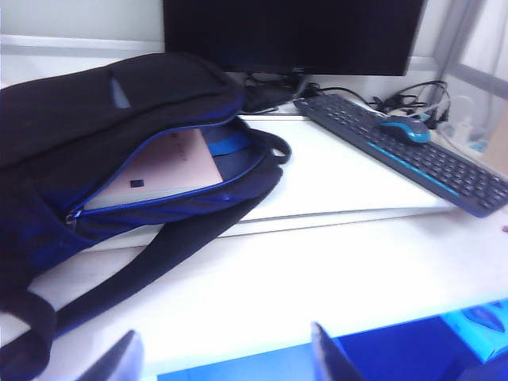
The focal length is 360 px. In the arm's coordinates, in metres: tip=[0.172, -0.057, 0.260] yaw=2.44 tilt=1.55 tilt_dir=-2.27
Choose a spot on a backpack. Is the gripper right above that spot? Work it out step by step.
Backpack: pixel (96, 142)
Spot straight below the gripper: below the picture
Offset right in the picture ~ -0.150 m
Offset up in the picture ~ 0.274 m
Picture right, in the arm's axes = (cos(yaw), sin(yaw)) = (cos(2.44), sin(2.44)) = (-0.764, 0.645)
Picture up, in the arm's axes = (-sin(yaw), cos(yaw)) = (-0.645, -0.764)
Move = offset right * picture right + offset up * picture up = -0.150 * (-0.764, 0.645) + 0.274 * (-0.645, -0.764) = (-0.062, -0.306) m
New position = tip + move = (0.172, -0.057) + (-0.062, -0.306) = (0.110, -0.363) m
Length of the move = sqrt((-0.062)**2 + (-0.306)**2) = 0.312 m
Lined up (within 0.02 m)? 0.312 >= 0.02, so no
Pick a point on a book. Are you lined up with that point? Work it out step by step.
Book: pixel (167, 166)
Spot straight below the gripper: below the picture
Offset right in the picture ~ -0.102 m
Offset up in the picture ~ 0.362 m
Picture right, in the arm's axes = (cos(yaw), sin(yaw)) = (cos(2.44), sin(2.44)) = (-0.764, 0.645)
Picture up, in the arm's axes = (-sin(yaw), cos(yaw)) = (-0.645, -0.764)
Move = offset right * picture right + offset up * picture up = -0.102 * (-0.764, 0.645) + 0.362 * (-0.645, -0.764) = (-0.156, -0.342) m
New position = tip + move = (0.172, -0.057) + (-0.156, -0.342) = (0.016, -0.399) m
Length of the move = sqrt((-0.156)**2 + (-0.342)**2) = 0.376 m
Lined up (within 0.02 m)? 0.376 >= 0.02, so no
